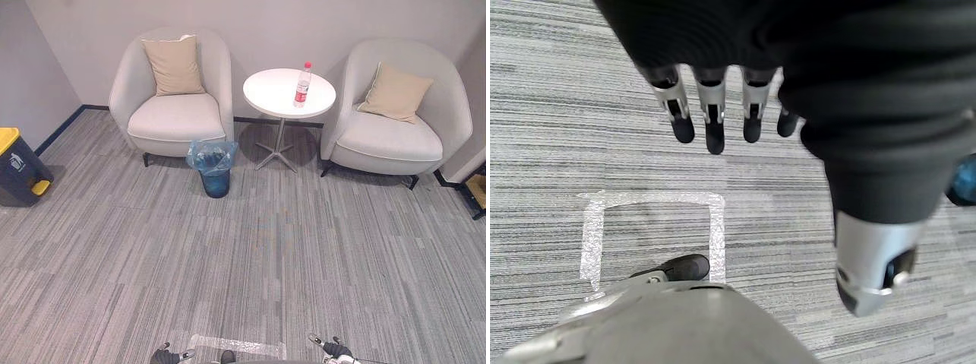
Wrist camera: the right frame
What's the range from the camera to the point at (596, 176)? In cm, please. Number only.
53.2
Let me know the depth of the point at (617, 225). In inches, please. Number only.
20.8
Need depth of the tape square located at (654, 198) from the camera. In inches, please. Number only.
21.8
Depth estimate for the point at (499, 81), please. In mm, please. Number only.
504
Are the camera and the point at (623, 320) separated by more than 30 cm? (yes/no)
no
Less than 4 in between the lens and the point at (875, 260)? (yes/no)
yes
